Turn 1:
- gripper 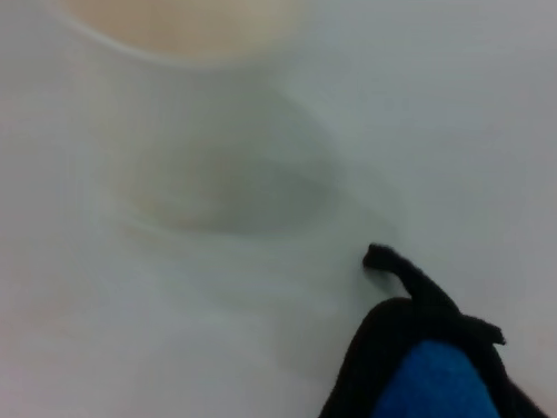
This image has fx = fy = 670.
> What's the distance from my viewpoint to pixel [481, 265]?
In camera coordinates, pixel [481, 265] has a depth of 23.7 centimetres.
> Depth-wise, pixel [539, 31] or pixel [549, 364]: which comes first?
Between pixel [539, 31] and pixel [549, 364], the lens is nearest to pixel [549, 364].
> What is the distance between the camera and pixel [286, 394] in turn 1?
Relative to the camera, pixel [286, 394] in turn 1 sits at a depth of 19.6 centimetres.
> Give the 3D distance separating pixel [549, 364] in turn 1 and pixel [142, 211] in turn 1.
The distance separating pixel [549, 364] in turn 1 and pixel [142, 211] in turn 1 is roughly 14.1 centimetres.
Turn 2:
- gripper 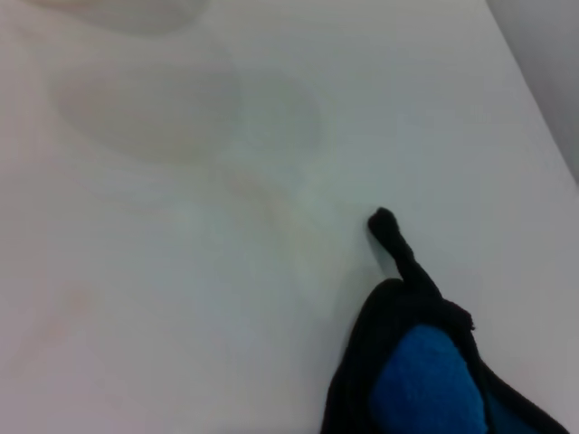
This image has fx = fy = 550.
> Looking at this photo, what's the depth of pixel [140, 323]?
In camera coordinates, pixel [140, 323] has a depth of 16.1 centimetres.
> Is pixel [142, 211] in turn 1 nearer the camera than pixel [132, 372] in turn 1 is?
No
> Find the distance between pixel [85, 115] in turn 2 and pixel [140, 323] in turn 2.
The real-world distance between pixel [85, 115] in turn 2 and pixel [140, 323] in turn 2 is approximately 7.2 centimetres.
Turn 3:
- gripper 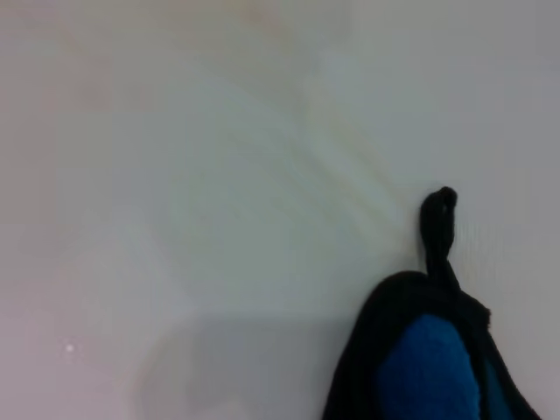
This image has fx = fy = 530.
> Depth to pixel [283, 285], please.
As far as I can tell, pixel [283, 285] is 17.3 centimetres from the camera.
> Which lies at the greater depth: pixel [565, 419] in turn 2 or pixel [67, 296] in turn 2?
Out of pixel [565, 419] in turn 2 and pixel [67, 296] in turn 2, the one further from the camera is pixel [565, 419] in turn 2.
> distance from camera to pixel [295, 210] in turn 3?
Measured from the camera, pixel [295, 210] in turn 3 is 18.2 centimetres away.
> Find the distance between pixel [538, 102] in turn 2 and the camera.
The z-distance from the camera to pixel [538, 102] in turn 2 is 33.0 centimetres.
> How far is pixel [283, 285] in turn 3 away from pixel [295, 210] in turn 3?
The distance from pixel [283, 285] in turn 3 to pixel [295, 210] in turn 3 is 2.6 centimetres.
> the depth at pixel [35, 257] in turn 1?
The distance between the lens and pixel [35, 257] in turn 1 is 20.7 centimetres.
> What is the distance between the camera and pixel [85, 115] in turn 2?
Measured from the camera, pixel [85, 115] in turn 2 is 18.2 centimetres away.
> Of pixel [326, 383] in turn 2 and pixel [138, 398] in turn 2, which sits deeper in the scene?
For pixel [326, 383] in turn 2 versus pixel [138, 398] in turn 2, the deeper object is pixel [326, 383] in turn 2.
